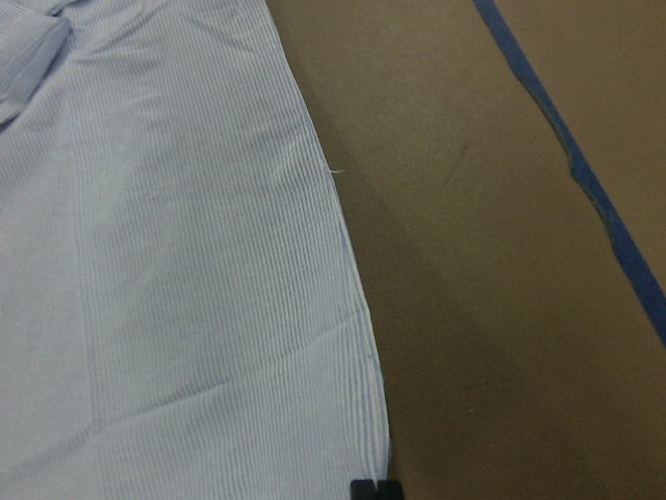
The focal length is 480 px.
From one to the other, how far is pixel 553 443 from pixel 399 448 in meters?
0.06

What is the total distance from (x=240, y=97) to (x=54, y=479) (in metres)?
0.23

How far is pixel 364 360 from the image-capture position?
211mm

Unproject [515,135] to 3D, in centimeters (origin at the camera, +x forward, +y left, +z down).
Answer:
(24.5, -9.2, -5.7)

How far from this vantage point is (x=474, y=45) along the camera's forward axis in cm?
26.8

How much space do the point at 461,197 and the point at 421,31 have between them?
0.356 feet

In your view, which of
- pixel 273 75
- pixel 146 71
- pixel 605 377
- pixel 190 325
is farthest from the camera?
pixel 146 71

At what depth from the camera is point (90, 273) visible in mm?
273

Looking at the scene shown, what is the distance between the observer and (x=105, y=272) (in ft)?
0.89

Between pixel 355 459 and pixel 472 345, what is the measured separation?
7.1cm

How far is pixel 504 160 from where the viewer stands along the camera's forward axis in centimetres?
24.2

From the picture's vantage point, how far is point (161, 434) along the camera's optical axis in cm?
23.2

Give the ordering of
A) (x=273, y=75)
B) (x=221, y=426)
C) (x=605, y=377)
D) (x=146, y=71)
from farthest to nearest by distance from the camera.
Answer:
(x=146, y=71) > (x=273, y=75) > (x=221, y=426) > (x=605, y=377)

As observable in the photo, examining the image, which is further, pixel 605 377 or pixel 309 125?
pixel 309 125

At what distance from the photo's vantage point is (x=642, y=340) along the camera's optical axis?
20.1 centimetres

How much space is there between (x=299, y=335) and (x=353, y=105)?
133 mm

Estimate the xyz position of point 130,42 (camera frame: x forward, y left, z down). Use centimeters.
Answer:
(32.7, 13.9, -14.0)

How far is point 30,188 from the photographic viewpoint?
0.30m

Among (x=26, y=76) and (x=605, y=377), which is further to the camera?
(x=26, y=76)

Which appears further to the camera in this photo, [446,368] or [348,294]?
[348,294]

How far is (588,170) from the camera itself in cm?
23.0

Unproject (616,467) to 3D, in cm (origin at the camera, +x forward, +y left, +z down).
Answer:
(18.8, -11.1, 8.6)

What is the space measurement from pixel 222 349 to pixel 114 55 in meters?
0.22
